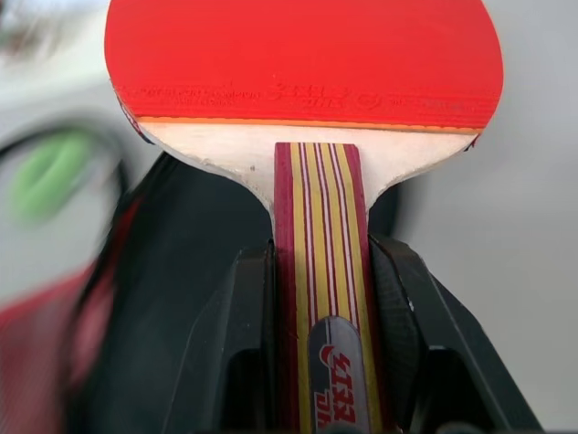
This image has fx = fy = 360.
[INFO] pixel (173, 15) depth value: 4.7 inches
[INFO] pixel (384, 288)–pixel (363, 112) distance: 2.5 inches
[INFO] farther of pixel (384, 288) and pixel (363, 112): Pixel (363, 112)
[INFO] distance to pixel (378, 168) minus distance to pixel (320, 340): 1.6 inches
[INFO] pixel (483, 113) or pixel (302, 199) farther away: Pixel (483, 113)
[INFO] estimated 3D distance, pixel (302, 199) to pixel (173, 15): 3.2 inches
